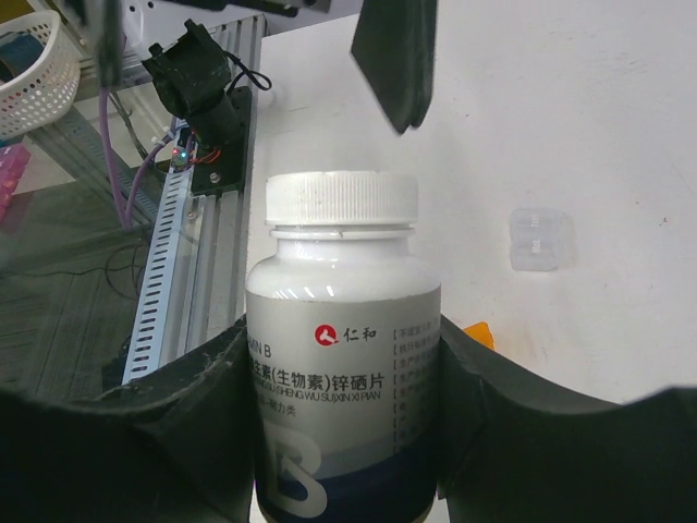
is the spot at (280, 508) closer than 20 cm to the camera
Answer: yes
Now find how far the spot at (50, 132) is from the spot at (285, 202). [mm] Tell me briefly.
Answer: The estimated distance from the spot at (50, 132) to the spot at (285, 202) is 800 mm.
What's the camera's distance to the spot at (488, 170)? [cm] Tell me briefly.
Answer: Seen from the camera, the spot at (488, 170) lies at a depth of 45.9 cm.
